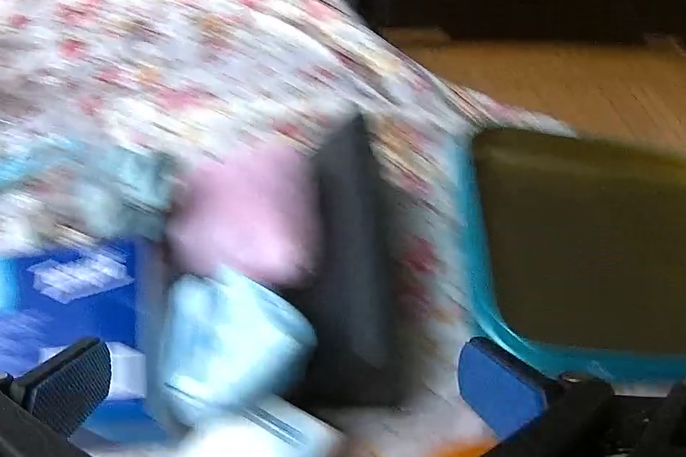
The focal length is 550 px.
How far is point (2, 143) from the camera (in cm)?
36.0
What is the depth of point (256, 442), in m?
0.220
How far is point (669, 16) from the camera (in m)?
1.092
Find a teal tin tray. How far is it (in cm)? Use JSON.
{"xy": [640, 364], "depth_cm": 24.0}
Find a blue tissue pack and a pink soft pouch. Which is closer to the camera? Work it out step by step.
Blue tissue pack: at (14, 318), depth: about 22.5 cm
Pink soft pouch: at (245, 215), depth: about 27.0 cm
Compare the depths: 22.5 < 27.0
Answer: blue tissue pack
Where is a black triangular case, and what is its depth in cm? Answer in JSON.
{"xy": [352, 272], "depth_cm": 25.1}
